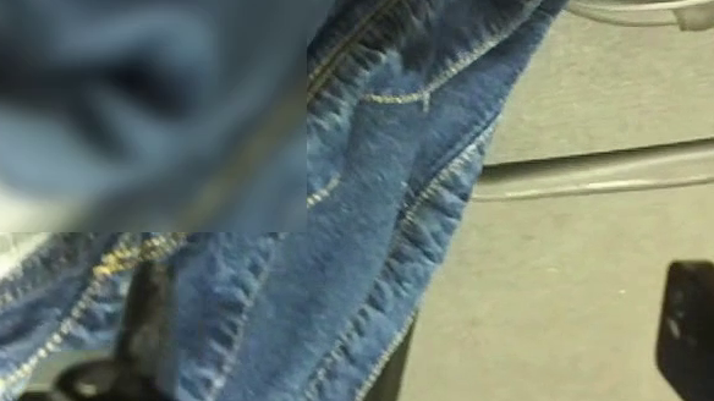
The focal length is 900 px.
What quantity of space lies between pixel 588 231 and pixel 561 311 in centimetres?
20.8

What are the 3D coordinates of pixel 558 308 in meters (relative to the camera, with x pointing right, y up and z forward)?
(0.375, -0.204, 1.773)

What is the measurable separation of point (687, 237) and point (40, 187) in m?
1.563

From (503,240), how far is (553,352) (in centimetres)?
32.7

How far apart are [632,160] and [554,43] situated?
81.2cm

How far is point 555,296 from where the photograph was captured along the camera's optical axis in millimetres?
1753

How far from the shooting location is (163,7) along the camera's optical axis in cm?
20.7

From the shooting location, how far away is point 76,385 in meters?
0.111

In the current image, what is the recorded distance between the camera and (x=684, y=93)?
1434 millimetres

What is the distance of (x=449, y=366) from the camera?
1914 millimetres

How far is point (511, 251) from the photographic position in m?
1.683

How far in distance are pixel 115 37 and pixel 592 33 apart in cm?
124.9

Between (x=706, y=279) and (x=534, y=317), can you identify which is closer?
(x=706, y=279)

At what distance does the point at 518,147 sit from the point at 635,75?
0.207 meters

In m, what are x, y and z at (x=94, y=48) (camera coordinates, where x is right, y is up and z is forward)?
(-0.061, 0.036, 0.204)

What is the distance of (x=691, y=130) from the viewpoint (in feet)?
4.842

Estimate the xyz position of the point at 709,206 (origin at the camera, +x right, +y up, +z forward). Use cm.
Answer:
(58.1, -0.8, 158.8)

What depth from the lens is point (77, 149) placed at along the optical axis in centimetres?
21.1

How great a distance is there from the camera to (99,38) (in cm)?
20.3
